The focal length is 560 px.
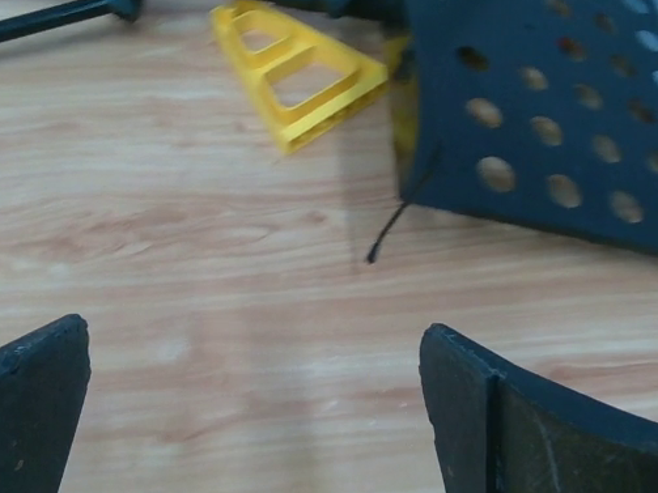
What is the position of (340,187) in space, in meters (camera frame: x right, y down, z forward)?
(0.006, -0.037, 0.356)

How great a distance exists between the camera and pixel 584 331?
1.084 ft

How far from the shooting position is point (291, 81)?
1.276ft

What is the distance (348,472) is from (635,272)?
0.707 feet

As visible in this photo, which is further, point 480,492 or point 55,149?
point 55,149

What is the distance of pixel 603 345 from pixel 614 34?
23.9 cm

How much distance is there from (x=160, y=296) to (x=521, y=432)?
0.805 feet

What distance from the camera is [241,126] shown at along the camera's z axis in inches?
14.53

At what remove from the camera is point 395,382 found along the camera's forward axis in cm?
29.8

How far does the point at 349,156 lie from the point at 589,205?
5.60 inches

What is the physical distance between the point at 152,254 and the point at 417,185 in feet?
0.50

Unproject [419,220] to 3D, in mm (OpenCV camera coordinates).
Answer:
(54, -16, 352)

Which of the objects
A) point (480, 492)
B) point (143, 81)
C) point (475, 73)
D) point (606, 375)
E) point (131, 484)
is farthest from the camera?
point (143, 81)

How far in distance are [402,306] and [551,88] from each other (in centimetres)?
17.0

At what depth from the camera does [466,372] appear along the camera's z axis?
11.4 cm

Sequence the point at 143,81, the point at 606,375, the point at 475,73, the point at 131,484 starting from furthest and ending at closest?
the point at 143,81 > the point at 475,73 > the point at 606,375 > the point at 131,484

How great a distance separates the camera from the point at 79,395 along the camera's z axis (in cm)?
13.4

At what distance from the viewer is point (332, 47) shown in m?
0.39

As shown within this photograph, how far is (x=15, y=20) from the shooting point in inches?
13.73

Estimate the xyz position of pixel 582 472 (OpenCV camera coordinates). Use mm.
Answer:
(32, 28, 73)

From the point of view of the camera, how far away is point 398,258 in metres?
0.34

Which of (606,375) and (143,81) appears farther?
(143,81)

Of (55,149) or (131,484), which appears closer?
(131,484)
